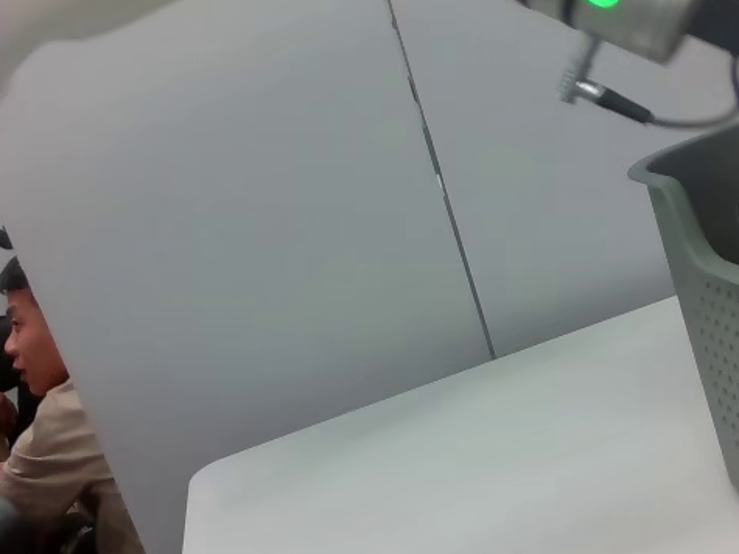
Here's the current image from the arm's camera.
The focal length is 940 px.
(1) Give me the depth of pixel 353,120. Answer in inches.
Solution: Approximately 33.7 inches.
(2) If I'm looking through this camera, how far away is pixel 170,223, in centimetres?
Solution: The depth is 86.9 centimetres.
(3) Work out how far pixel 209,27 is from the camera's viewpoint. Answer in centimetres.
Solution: 82.9 centimetres or so.
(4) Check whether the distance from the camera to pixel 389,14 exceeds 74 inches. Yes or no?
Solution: no
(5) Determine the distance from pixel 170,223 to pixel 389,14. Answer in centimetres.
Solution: Around 27.3 centimetres, point to point.
